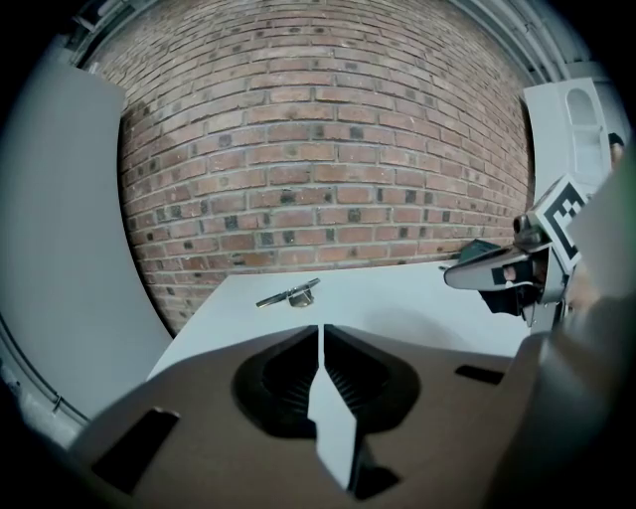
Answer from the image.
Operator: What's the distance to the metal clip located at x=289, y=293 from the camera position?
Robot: 324 millimetres
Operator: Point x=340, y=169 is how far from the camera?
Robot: 381 millimetres
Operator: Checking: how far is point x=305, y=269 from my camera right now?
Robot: 476 millimetres
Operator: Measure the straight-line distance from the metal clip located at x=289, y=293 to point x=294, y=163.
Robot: 334 millimetres
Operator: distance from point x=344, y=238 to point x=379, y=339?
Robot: 392 millimetres
